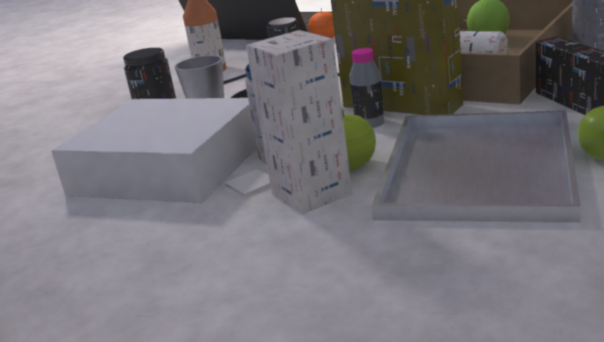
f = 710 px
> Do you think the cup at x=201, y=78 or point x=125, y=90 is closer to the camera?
the cup at x=201, y=78
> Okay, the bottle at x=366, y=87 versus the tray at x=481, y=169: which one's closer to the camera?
the tray
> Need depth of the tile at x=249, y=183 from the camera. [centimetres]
92 cm
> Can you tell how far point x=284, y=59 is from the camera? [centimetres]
76 cm
